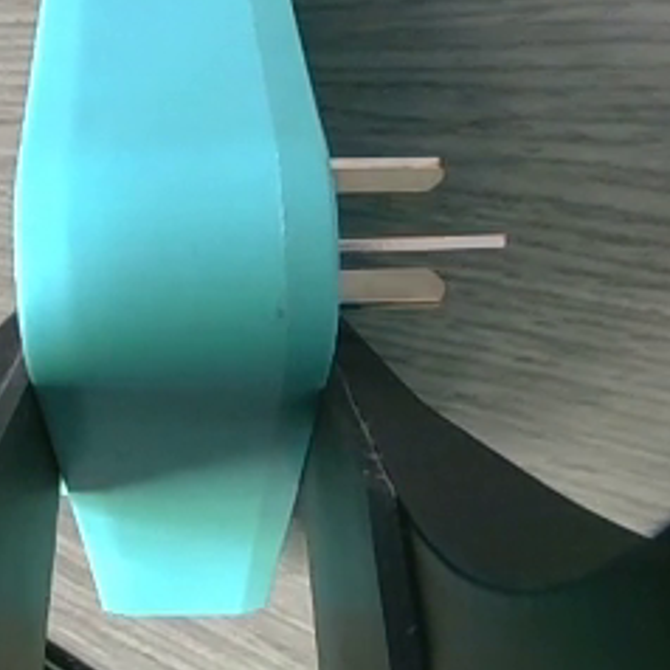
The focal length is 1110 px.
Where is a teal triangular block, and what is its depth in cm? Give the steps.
Pixel: (156, 175)
Edge pixels: (18, 198), (333, 198)
Apparent size = 333 − 18 = 315 px
Actual size ≈ 3.1 cm
Distance = focal length × actual size / apparent size = 1110 × 3.1 / 315 = 10.9 cm
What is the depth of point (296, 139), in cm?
11.0
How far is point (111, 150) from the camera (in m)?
0.108
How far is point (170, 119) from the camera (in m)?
0.111
